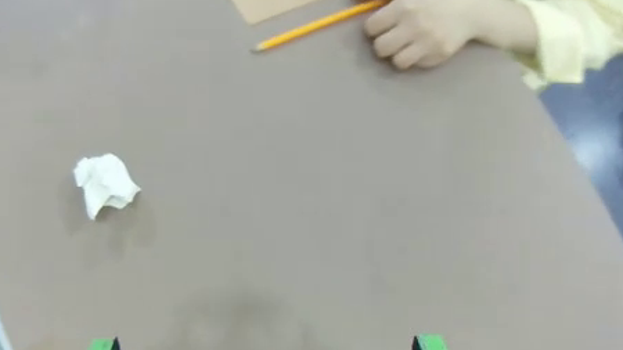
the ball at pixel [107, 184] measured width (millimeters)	43
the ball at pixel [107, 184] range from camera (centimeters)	40.7
